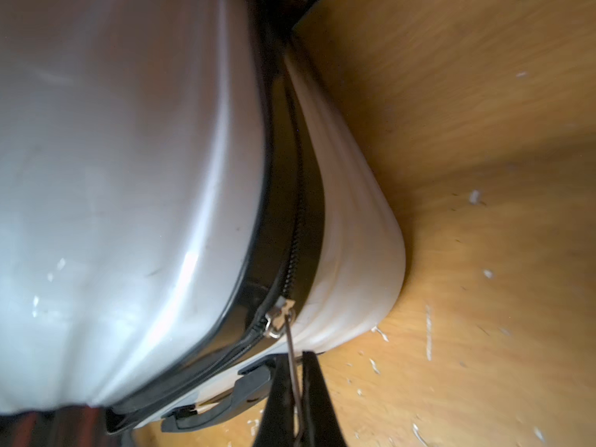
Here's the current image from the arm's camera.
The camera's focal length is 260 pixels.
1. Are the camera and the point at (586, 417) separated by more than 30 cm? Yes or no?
no
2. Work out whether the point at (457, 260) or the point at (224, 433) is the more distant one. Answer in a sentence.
I'd go with the point at (224, 433).
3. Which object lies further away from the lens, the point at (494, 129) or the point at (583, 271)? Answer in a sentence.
The more distant is the point at (494, 129).
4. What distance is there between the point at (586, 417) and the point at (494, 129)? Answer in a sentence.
I get 14.4 cm.
